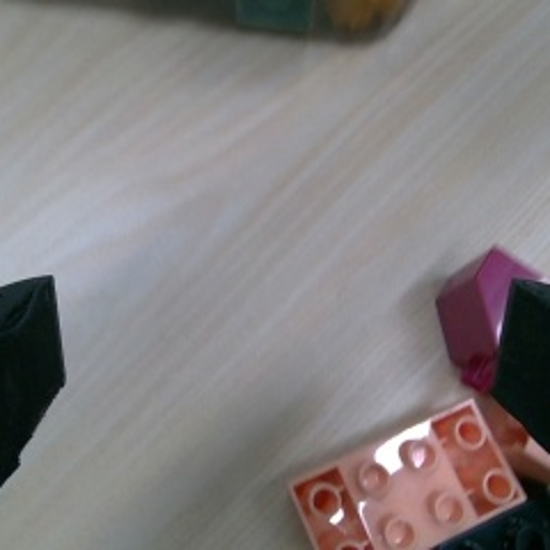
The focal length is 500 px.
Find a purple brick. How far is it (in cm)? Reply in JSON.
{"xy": [484, 310], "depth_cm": 15.1}
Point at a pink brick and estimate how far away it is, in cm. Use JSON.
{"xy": [406, 486], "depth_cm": 14.5}
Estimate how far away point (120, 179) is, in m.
0.196
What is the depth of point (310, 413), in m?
0.171
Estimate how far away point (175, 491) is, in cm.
16.2
